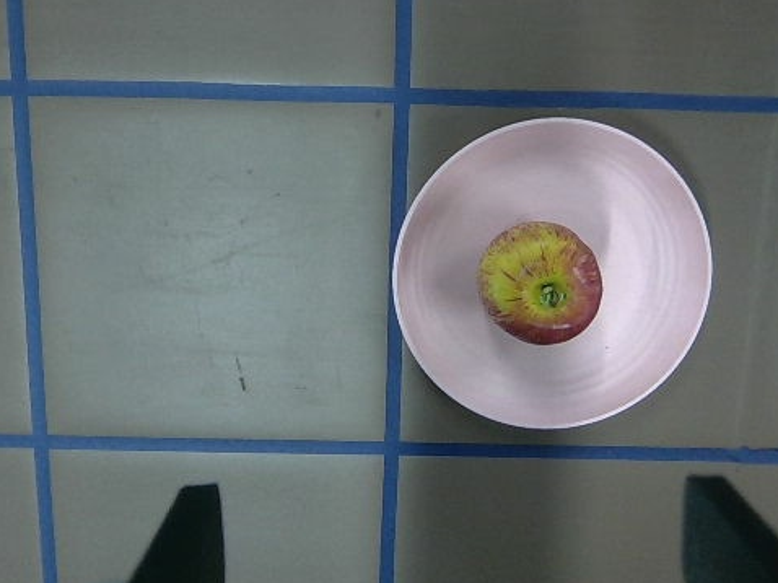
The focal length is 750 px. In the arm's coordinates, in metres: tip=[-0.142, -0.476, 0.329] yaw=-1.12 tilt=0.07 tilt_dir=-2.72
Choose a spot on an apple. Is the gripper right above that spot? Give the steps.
Apple: at (539, 282)
Spot straight below the gripper: (409, 234)
Gap right in the image: about 0.072 m
Gap up in the image: about -0.019 m
Image right, in the arm's axes = (cos(yaw), sin(yaw)) = (cos(-1.12), sin(-1.12)) = (0.436, -0.900)
Image up, in the arm's axes = (-sin(yaw), cos(yaw)) = (0.900, 0.436)
Move = gap right * image right + gap up * image up = 0.072 * (0.436, -0.900) + (-0.019) * (0.900, 0.436) = (0.014, -0.073) m
Goal = tip + move = (-0.142, -0.476) + (0.014, -0.073) = (-0.128, -0.549) m
Length of the move = sqrt(0.014^2 + (-0.073)^2) = 0.074 m
Lined up (within 0.02 m)? 0.074 >= 0.02, so no
